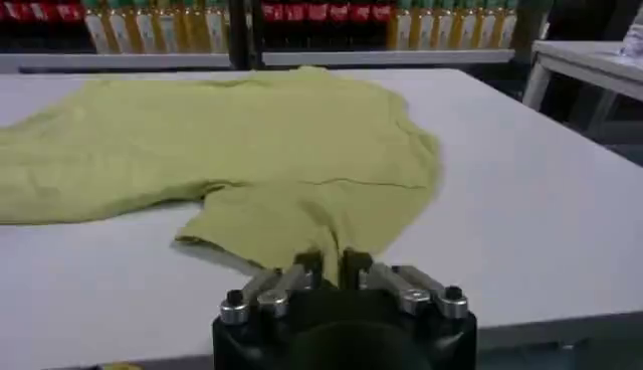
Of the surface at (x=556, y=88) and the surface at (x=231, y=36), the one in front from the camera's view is the surface at (x=231, y=36).
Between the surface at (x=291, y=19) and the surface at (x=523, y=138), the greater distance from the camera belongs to the surface at (x=291, y=19).
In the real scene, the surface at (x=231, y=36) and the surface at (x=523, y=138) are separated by 92.2 centimeters, point to point.
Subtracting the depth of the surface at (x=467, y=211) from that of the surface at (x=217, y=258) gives -4.6 centimeters.
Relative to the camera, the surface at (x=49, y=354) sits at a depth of 16.1 centimeters.
